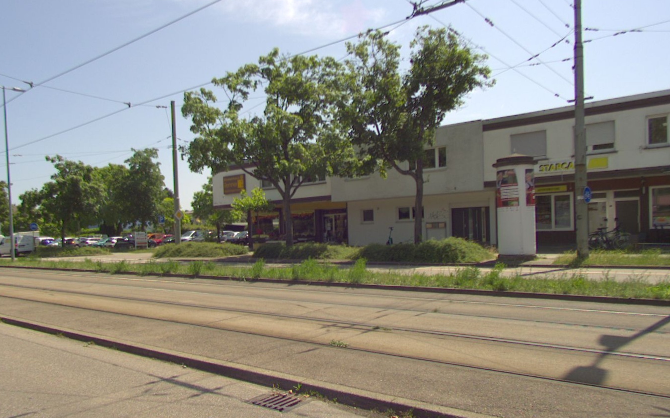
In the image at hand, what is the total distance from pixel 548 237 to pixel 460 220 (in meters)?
5.01

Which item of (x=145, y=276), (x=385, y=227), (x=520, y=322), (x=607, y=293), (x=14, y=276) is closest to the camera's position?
(x=520, y=322)

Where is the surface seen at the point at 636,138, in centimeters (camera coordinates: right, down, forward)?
(1361, -306, 2468)

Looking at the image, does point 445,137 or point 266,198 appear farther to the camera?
point 266,198

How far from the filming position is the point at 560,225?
2837cm

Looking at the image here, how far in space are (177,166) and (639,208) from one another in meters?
26.9

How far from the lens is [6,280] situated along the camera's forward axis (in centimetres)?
1805

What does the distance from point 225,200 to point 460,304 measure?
32.4 meters

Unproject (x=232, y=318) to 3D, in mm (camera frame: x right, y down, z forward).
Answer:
(-1825, 1883, 8540)

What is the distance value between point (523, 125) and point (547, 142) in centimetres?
150

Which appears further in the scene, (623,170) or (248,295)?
(623,170)

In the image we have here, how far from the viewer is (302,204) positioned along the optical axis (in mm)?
35772

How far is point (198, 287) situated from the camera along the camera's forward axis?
14.0 m

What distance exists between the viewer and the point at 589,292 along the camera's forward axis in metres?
9.78

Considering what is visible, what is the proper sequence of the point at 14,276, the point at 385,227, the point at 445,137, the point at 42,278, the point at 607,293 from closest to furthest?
the point at 607,293, the point at 42,278, the point at 14,276, the point at 445,137, the point at 385,227

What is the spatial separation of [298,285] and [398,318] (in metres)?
5.43

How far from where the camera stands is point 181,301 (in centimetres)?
1095

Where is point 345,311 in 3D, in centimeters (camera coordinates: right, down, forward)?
(18, 183, 904)

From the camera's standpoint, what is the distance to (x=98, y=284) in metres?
15.4

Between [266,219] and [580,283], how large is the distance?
31.3 meters

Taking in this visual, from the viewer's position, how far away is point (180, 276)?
53.2ft

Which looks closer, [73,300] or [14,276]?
[73,300]

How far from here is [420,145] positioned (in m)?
22.5
